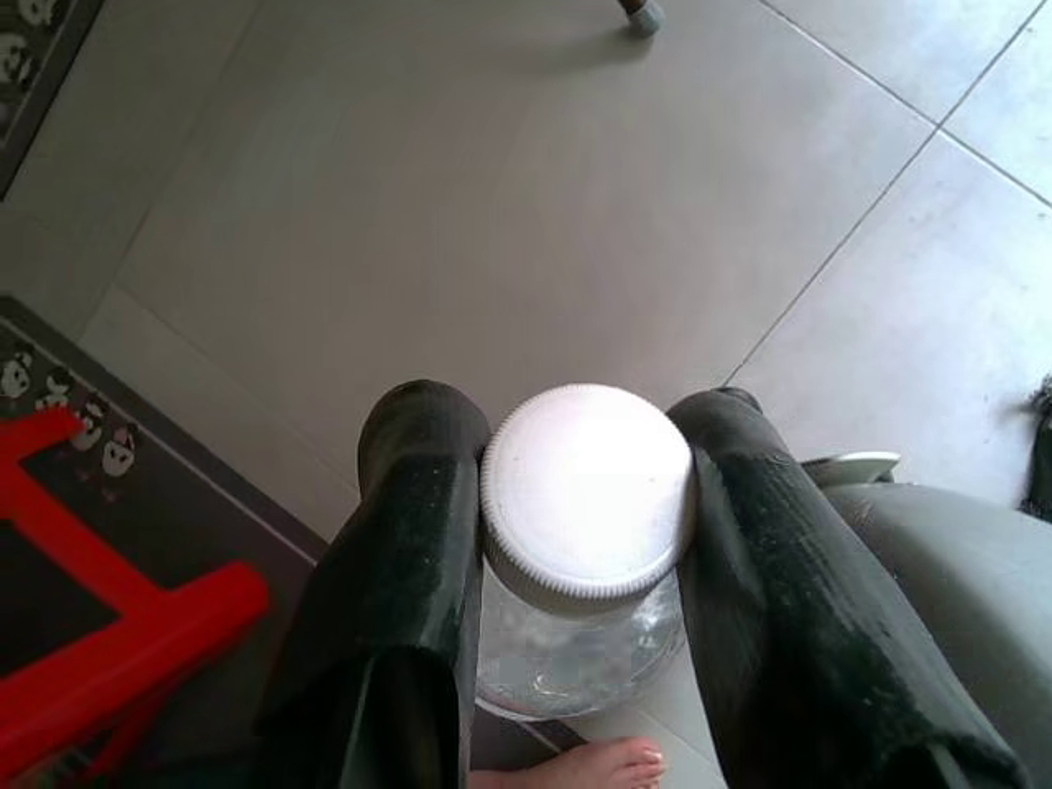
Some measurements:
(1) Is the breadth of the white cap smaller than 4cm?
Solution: Yes
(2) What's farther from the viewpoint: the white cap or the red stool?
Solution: The red stool
